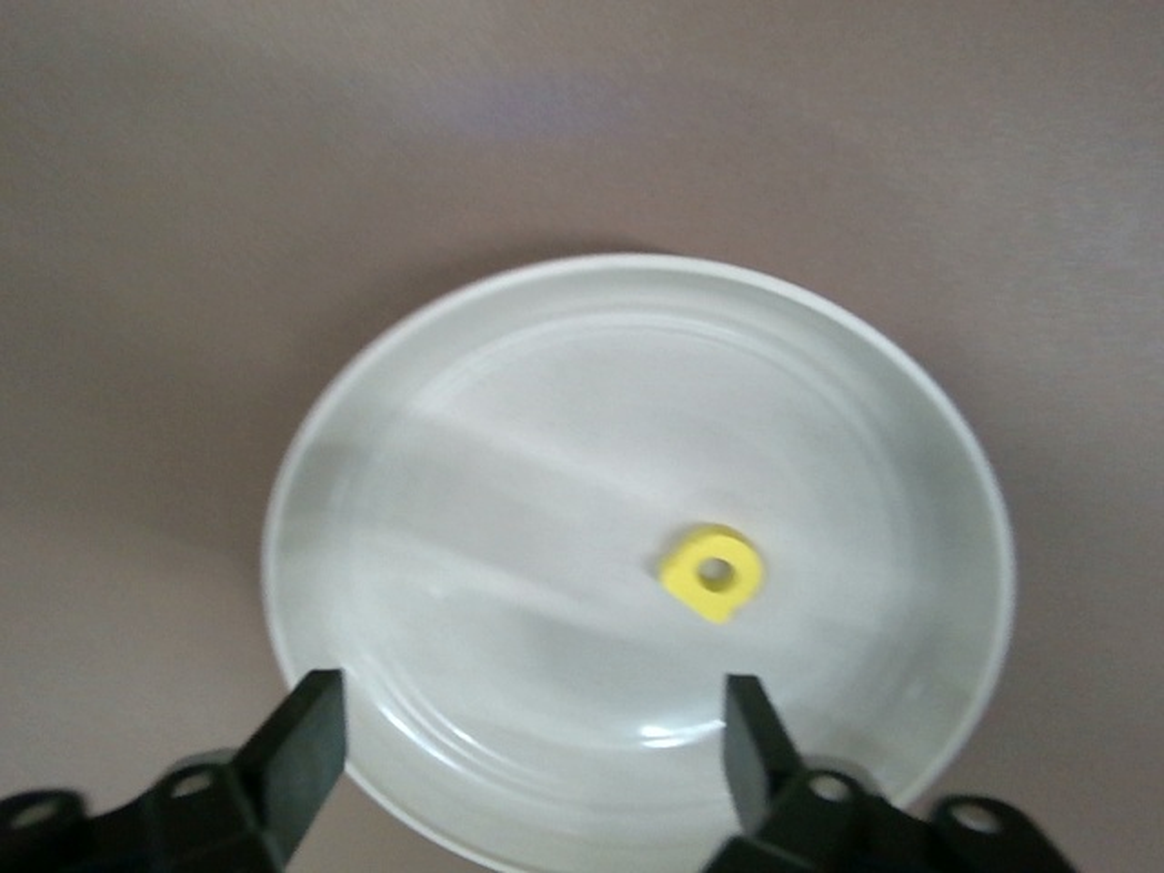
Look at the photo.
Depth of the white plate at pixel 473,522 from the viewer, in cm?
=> 20.2
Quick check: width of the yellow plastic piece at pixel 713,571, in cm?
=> 2.6
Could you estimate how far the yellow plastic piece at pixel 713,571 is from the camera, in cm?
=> 20.2
